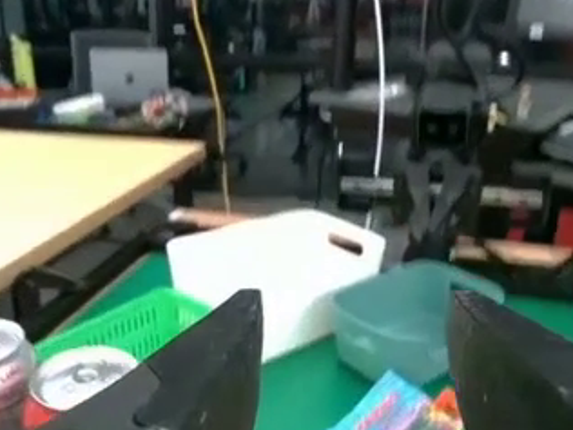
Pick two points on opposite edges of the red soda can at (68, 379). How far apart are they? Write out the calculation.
Actual size ≈ 5.5 cm
Edges: (24, 405), (119, 349)
Size in pixels = √((119 - 24)² + (405 - 349)²) = 110 px
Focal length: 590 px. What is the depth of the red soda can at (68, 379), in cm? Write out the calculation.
Depth = focal length × actual size / size in pixels = 590 × 5.5 / 110 = 29.5 cm
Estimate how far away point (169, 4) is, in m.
3.490
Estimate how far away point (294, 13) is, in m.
3.436
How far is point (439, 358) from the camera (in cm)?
48.9
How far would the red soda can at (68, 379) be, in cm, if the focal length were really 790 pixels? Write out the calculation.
Depth = focal length × actual size / size in pixels = 790 × 5.5 / 110 = 39.5 cm
